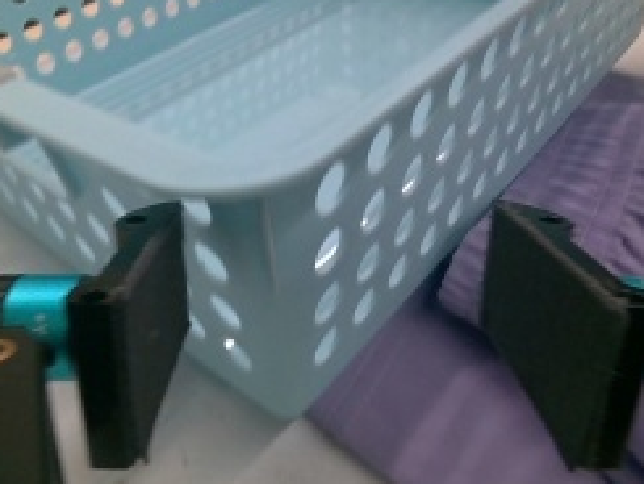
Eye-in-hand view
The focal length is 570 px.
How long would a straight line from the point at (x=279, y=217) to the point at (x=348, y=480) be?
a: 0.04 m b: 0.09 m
b

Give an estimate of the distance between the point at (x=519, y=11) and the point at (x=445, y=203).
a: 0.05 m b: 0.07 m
a

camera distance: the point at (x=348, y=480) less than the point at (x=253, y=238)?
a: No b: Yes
a

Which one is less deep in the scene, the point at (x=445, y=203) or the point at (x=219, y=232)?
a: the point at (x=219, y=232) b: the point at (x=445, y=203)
a

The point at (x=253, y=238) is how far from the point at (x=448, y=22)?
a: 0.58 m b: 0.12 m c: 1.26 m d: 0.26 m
d

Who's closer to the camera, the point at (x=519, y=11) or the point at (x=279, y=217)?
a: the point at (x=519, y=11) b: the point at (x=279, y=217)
b

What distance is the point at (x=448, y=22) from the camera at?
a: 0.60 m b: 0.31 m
b

